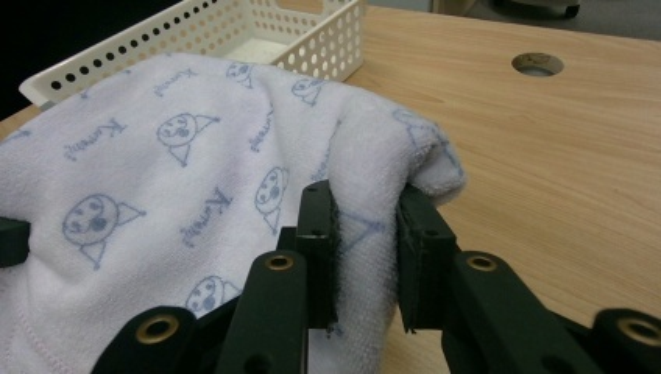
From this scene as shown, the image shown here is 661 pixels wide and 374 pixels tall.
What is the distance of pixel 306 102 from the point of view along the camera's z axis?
13.6 cm

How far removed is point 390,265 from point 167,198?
9.6 centimetres

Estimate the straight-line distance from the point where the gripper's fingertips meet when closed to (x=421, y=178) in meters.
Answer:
0.02

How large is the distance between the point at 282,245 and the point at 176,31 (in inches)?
16.51

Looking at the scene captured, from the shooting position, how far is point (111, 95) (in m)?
0.17

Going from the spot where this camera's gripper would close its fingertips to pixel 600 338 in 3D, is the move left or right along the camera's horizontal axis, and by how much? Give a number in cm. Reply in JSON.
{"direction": "right", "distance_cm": 3.7}

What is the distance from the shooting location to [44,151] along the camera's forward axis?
145 millimetres

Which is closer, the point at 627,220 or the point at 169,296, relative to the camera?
the point at 169,296

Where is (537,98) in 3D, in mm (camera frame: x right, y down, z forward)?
(199, -84, 324)

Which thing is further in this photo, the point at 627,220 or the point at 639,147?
the point at 639,147

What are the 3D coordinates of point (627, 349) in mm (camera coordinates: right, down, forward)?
(45, 25, 52)

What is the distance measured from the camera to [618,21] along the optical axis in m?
1.43

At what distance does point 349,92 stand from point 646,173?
0.26 m

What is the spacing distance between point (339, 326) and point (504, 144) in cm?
26.4

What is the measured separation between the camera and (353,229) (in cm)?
8.6

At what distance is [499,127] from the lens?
1.002 ft

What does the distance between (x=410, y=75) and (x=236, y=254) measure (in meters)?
0.32

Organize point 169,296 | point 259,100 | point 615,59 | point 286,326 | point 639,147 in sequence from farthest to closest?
point 615,59
point 639,147
point 259,100
point 169,296
point 286,326

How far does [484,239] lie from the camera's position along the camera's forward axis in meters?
0.23

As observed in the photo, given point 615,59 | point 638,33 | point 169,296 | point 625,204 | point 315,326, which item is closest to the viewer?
point 315,326

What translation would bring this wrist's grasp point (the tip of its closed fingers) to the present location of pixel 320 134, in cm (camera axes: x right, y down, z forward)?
(-1.2, -2.5, 0.6)

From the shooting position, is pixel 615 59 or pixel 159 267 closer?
pixel 159 267

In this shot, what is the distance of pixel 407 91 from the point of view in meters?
0.36

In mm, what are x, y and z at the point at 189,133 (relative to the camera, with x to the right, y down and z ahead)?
(-65, -25, 156)

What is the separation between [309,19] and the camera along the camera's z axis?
1.355 feet

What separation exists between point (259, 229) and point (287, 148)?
0.107 ft

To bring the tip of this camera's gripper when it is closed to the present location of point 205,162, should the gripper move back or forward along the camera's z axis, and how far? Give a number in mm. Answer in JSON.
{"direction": "forward", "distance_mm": 33}
